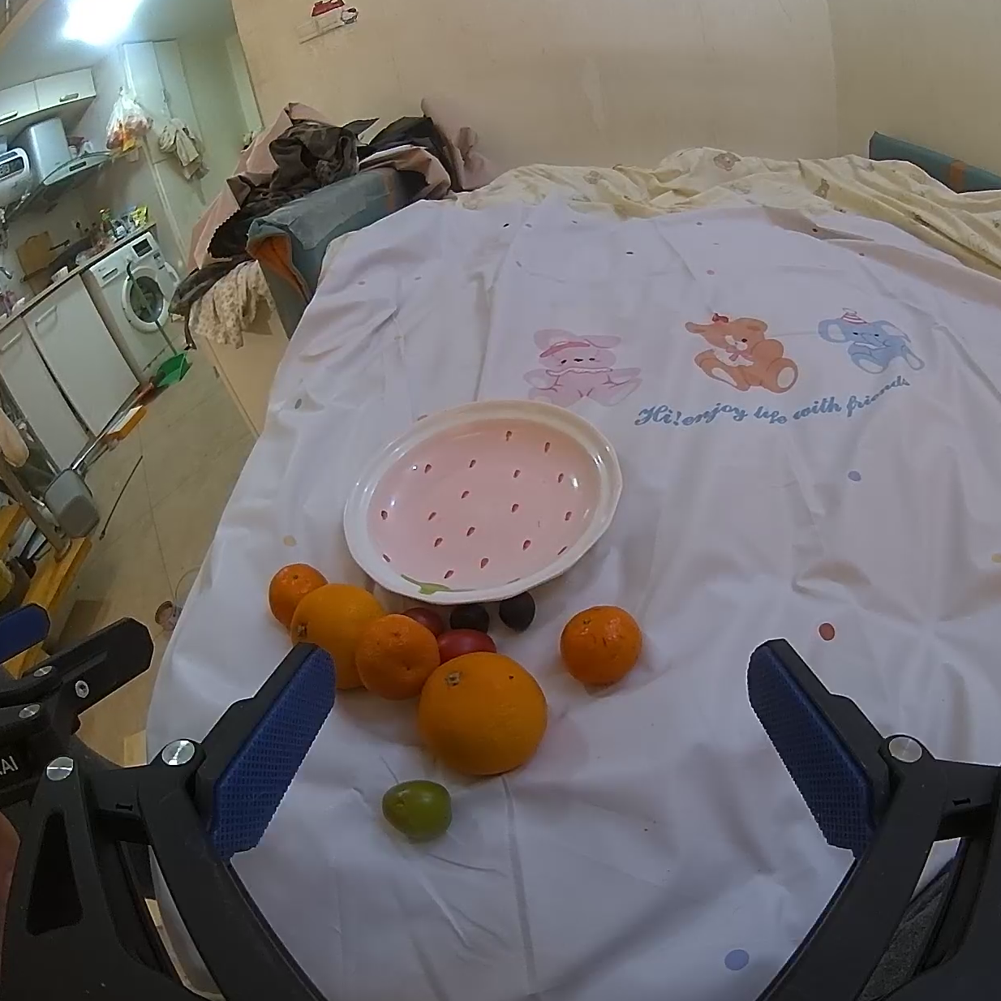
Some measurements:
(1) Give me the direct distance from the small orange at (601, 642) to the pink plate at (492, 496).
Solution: 16.8 cm
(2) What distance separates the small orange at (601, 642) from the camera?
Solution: 24.8 cm
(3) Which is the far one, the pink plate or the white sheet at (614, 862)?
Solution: the pink plate
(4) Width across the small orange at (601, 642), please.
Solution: 4.3 cm
